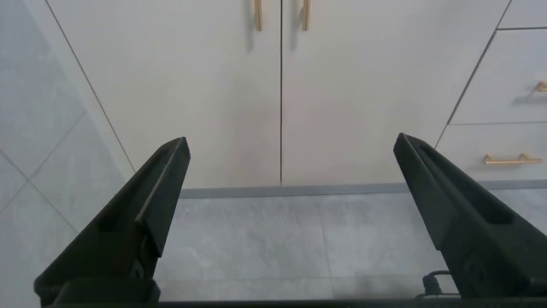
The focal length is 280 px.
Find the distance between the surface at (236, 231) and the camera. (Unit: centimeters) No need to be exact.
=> 88
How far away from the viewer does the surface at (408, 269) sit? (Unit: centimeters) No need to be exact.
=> 79
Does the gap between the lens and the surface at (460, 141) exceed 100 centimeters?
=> No.
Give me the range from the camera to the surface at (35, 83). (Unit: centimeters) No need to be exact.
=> 48
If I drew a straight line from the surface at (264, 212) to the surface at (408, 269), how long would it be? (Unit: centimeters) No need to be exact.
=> 46
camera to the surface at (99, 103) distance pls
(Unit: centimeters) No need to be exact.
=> 61
